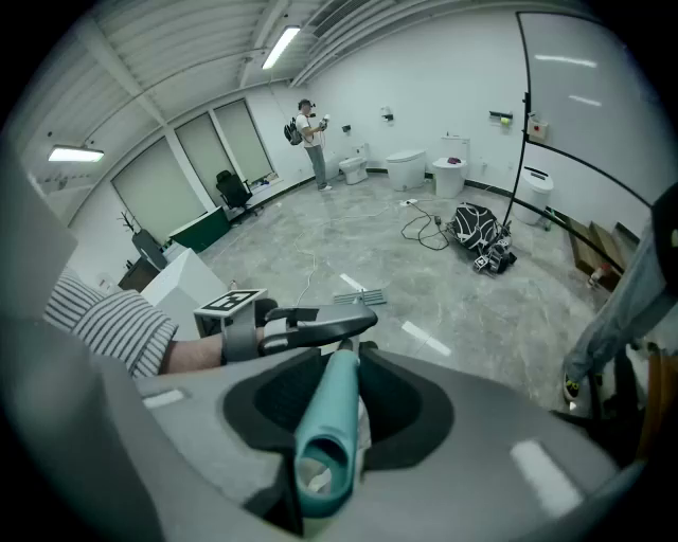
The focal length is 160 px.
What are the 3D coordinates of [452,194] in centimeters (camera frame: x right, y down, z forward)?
(142.9, -95.5, 167.5)

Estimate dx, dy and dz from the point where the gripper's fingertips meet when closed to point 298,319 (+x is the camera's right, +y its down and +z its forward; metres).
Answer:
(-0.035, -0.004, 0.045)

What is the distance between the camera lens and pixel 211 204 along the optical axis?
2.92m

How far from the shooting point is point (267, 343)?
0.13 m

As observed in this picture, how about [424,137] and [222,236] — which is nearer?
[424,137]

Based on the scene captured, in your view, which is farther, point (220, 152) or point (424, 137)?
point (220, 152)

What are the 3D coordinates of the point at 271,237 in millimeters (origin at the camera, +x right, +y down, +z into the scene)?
(-933, -432, 2057)

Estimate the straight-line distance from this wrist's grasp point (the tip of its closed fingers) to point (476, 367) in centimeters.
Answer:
91.3

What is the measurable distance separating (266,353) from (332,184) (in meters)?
3.57

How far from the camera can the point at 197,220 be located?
2462mm

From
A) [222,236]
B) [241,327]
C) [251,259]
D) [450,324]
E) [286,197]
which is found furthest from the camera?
[286,197]

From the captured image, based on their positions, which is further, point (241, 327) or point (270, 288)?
point (270, 288)

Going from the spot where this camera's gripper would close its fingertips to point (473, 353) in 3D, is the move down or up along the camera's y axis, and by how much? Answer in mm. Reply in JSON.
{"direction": "down", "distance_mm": 370}

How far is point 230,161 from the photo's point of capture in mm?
2777

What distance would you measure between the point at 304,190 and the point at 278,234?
1.92 metres

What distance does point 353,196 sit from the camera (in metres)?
2.36

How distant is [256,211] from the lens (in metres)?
3.32

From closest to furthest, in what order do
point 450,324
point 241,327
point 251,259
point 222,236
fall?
point 241,327
point 450,324
point 251,259
point 222,236

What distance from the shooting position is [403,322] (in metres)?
0.84

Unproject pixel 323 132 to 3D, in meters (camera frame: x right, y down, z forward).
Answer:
(-0.438, -3.601, 3.447)

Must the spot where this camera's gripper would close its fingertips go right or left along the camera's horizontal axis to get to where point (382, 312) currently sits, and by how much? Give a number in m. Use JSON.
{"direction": "right", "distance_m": 0.262}

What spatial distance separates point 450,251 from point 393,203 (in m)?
1.05

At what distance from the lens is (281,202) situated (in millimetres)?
3217

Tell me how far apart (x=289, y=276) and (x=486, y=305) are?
57.82 inches

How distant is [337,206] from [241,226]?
211.1 centimetres

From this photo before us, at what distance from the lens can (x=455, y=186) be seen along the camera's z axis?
5.271 ft

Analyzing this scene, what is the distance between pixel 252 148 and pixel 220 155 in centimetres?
75.5
